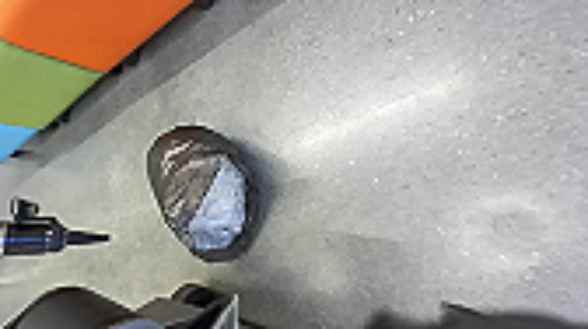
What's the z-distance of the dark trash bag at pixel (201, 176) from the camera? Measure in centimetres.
Around 69.1 centimetres
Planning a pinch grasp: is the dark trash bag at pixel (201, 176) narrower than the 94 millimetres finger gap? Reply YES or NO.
NO
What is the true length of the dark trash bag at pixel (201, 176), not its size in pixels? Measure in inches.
Around 14.2 inches
